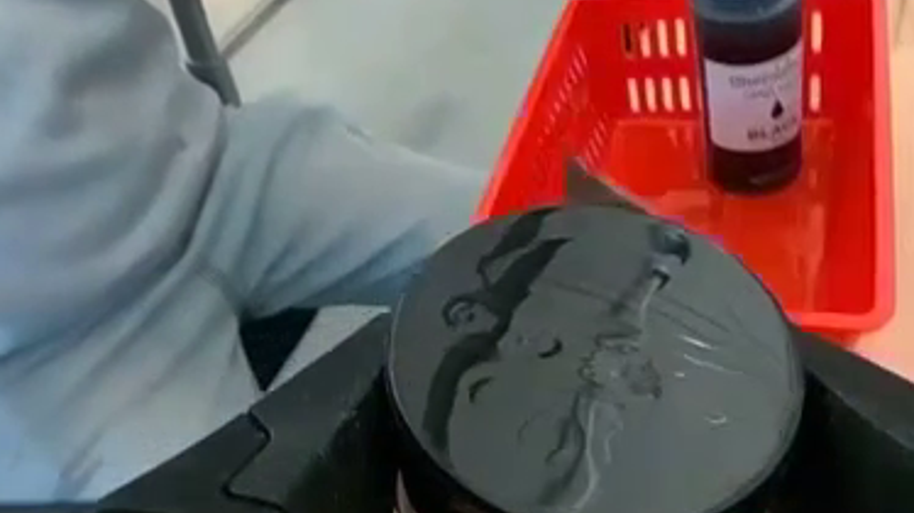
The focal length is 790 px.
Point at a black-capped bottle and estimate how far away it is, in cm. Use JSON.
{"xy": [751, 37], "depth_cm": 24.5}
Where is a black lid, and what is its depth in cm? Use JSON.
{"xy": [592, 387], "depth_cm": 8.0}
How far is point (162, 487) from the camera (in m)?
0.062
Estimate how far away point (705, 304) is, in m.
0.089
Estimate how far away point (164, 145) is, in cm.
63.6
